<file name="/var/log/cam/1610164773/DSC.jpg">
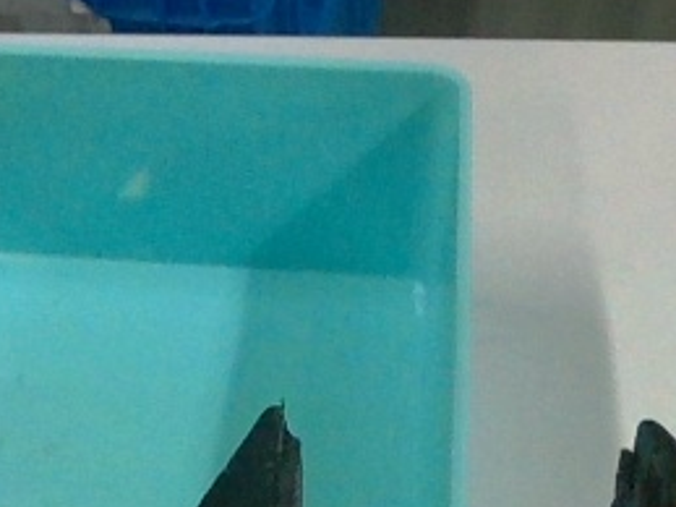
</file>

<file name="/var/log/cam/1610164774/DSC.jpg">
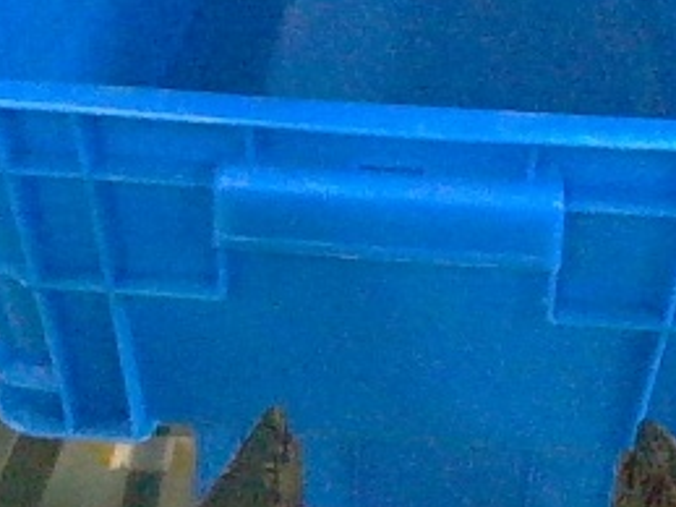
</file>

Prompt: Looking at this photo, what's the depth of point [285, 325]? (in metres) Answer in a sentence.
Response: The range from the camera to point [285, 325] is 0.352 m.

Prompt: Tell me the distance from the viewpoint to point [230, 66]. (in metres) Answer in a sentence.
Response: The z-distance from the camera to point [230, 66] is 0.648 m.

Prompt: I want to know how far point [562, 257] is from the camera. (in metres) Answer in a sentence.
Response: Point [562, 257] has a depth from the camera of 0.319 m.

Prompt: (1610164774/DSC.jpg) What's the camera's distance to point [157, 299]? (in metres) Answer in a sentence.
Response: The camera sees point [157, 299] at a depth of 0.352 m.

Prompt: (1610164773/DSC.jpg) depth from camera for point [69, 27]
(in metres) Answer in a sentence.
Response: The depth of point [69, 27] is 0.623 m.

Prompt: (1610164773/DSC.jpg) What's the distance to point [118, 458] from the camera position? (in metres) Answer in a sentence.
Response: Point [118, 458] sits 0.362 m from the camera.

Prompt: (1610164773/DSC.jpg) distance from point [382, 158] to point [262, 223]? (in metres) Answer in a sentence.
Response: The actual distance between point [382, 158] and point [262, 223] is close to 0.057 m.

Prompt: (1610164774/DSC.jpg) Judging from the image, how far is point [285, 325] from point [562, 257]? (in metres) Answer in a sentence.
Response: Point [285, 325] and point [562, 257] are 0.095 m apart.

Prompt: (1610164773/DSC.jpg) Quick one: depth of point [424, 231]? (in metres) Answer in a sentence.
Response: Point [424, 231] sits 0.389 m from the camera.

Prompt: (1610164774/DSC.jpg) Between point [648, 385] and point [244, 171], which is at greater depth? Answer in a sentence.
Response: In terms of distance to the camera, between point [648, 385] and point [244, 171] the larger belongs to point [648, 385].

